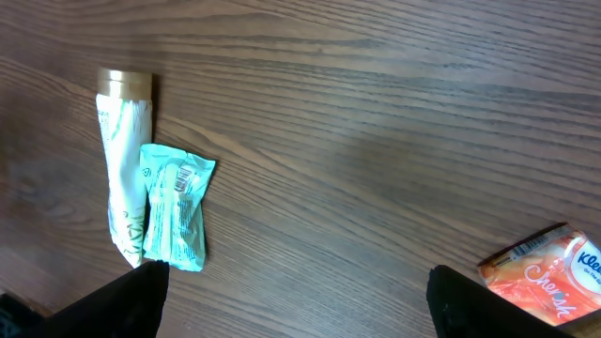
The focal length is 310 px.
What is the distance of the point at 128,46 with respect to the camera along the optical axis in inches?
12.66

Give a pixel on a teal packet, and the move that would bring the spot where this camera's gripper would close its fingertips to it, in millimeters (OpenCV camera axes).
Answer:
[176,207], offset (-121, 4, 208)

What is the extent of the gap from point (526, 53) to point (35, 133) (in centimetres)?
53.6

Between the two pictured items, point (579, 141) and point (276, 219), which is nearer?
point (579, 141)

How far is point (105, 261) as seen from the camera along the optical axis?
15.51 inches

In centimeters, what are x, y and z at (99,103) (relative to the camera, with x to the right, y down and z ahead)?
(-18.8, -6.1, 28.6)

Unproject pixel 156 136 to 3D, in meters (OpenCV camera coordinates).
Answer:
(-0.154, -0.034, 0.331)

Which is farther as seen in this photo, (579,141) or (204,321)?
(204,321)

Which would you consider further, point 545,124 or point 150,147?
point 150,147

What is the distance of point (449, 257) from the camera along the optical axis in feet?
0.85

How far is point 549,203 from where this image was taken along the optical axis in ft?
0.75

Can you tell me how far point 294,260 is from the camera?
1.006 ft

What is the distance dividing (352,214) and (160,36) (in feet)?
0.85

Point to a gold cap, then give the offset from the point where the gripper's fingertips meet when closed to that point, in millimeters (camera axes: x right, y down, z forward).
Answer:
(125, 85), offset (-161, -111, 188)

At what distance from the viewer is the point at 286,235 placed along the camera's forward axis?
0.30m

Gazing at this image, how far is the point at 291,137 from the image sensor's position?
0.929ft

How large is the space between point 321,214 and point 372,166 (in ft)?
0.22

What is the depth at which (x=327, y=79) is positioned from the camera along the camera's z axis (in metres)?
0.26

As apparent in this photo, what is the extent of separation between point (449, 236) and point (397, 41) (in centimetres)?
16.6

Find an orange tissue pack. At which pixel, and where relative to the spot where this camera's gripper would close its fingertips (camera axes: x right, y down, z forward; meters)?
[545,273], offset (0.173, 0.040, 0.116)
